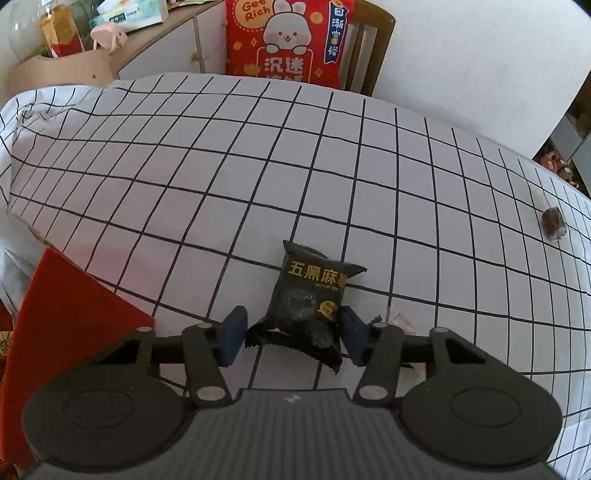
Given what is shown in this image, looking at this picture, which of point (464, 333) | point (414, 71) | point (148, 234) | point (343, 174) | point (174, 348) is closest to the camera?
point (174, 348)

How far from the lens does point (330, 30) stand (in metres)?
0.57

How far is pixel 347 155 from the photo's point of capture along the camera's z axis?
238 mm

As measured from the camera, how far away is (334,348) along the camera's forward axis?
0.14m

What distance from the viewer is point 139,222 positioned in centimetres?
19.7

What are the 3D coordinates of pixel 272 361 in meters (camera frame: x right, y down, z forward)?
(-0.013, 0.070, 0.157)

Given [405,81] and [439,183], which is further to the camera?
[405,81]

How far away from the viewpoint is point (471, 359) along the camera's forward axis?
0.07 metres

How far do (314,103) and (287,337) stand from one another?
0.24 metres

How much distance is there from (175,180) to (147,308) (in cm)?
11.1

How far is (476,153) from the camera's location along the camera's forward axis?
0.851 feet

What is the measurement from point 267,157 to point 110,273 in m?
0.16

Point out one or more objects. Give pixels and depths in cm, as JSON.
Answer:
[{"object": "wooden chair", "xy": [383, 38], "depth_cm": 58.3}, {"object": "red rabbit-print cushion", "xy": [288, 41], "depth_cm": 59.2}, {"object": "black snack packet", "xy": [310, 303], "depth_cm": 14.8}, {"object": "red box", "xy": [70, 318], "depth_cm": 8.4}, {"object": "black grid", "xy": [229, 177], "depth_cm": 22.0}]

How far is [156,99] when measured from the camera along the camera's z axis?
0.901 feet

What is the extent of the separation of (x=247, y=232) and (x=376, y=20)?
75.6 cm

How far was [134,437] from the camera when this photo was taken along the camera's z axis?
0.128ft

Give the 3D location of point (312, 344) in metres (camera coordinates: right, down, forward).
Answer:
(0.010, 0.053, 0.142)

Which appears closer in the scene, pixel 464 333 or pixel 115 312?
pixel 115 312
